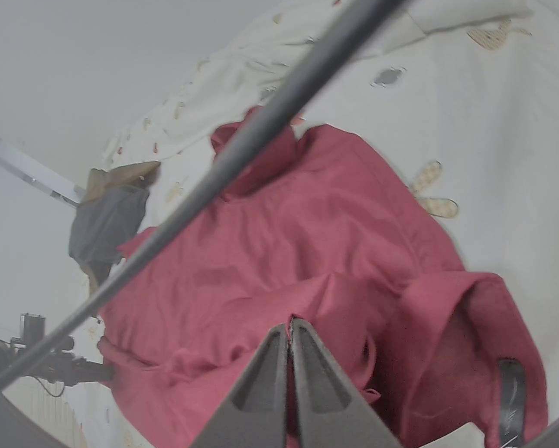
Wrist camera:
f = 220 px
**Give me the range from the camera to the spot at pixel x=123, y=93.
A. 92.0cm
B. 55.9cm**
A

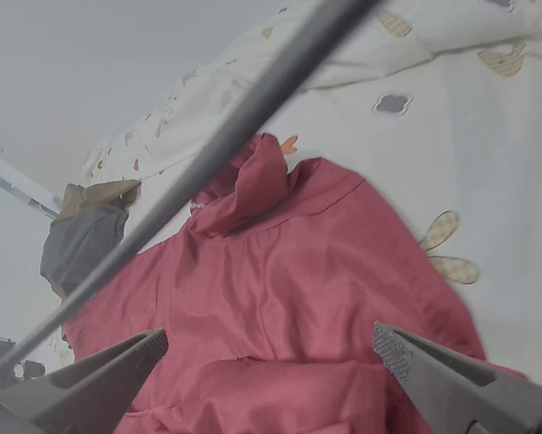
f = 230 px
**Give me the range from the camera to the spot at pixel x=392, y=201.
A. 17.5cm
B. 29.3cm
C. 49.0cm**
A

